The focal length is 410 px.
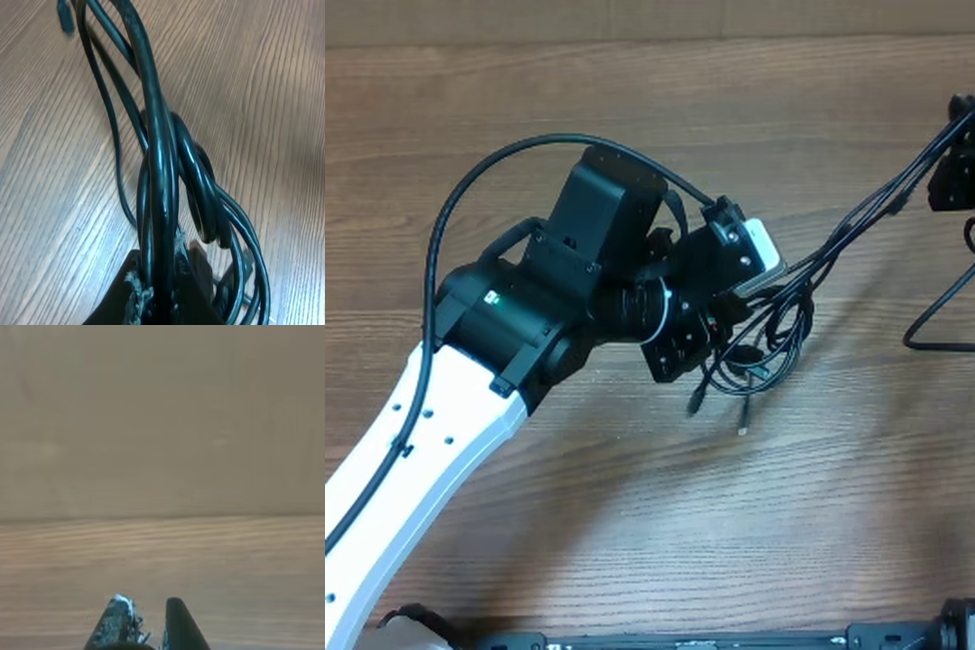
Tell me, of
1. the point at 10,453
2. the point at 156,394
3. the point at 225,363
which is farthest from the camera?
the point at 10,453

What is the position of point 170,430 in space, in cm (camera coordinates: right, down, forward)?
(0.9, -6.0, 42.7)

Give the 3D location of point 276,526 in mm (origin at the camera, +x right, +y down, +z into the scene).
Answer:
(133, 45, 474)

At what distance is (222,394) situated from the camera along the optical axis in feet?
1.295

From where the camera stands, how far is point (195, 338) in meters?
0.360

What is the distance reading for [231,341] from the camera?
14.19 inches

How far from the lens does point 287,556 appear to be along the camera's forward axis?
17.34 inches

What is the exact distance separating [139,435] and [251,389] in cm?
12.6

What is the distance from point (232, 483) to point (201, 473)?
3.8 cm

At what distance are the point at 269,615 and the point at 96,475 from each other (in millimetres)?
238

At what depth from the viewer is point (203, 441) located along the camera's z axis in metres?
0.433

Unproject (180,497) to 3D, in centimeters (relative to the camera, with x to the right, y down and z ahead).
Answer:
(2.1, 1.1, 48.5)

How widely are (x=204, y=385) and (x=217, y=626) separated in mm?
231

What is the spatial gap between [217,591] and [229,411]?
18.3cm

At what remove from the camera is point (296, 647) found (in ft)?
1.200

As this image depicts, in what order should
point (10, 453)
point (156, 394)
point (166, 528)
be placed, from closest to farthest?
point (156, 394) → point (10, 453) → point (166, 528)

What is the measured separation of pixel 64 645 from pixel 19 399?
9.83 inches

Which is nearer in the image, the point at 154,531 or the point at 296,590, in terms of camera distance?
the point at 296,590

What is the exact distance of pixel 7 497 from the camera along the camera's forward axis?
0.507 meters

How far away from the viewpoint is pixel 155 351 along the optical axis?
0.372m

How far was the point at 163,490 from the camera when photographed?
48.0 cm

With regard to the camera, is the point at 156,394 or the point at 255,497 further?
the point at 255,497

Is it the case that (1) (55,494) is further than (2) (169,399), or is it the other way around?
(1) (55,494)
